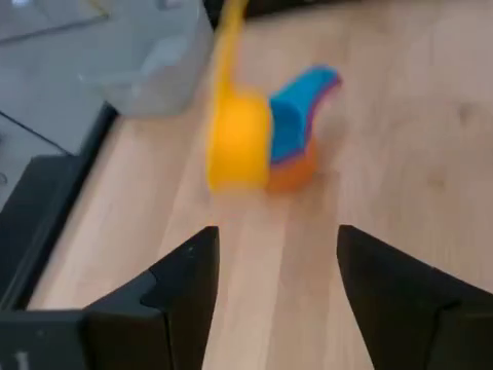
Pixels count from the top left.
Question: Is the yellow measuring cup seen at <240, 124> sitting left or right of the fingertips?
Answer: left

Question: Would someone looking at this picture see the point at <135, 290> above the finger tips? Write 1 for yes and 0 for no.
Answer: 0

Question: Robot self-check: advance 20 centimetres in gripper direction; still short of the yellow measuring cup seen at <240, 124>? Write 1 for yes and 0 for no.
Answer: 0

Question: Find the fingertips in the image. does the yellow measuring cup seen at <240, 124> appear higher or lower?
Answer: higher

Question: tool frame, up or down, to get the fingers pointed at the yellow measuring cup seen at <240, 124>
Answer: up

